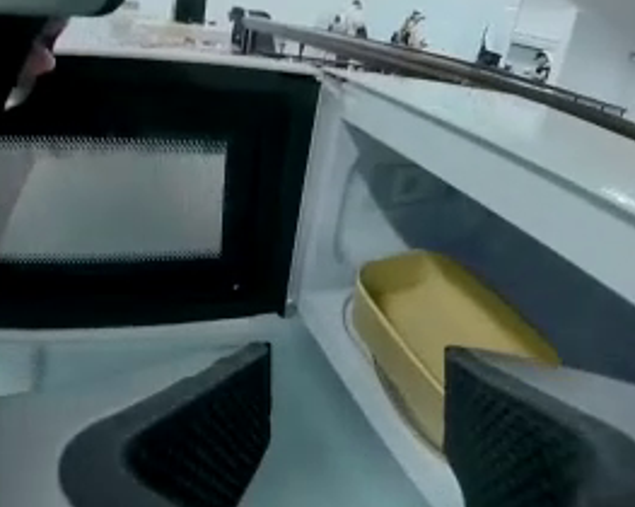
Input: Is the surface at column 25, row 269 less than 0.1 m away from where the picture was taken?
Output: no
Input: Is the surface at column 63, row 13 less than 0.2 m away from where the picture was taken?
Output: yes
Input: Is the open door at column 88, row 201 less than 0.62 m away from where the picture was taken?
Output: yes
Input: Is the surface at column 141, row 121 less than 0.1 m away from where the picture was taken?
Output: no
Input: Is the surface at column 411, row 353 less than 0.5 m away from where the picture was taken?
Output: yes
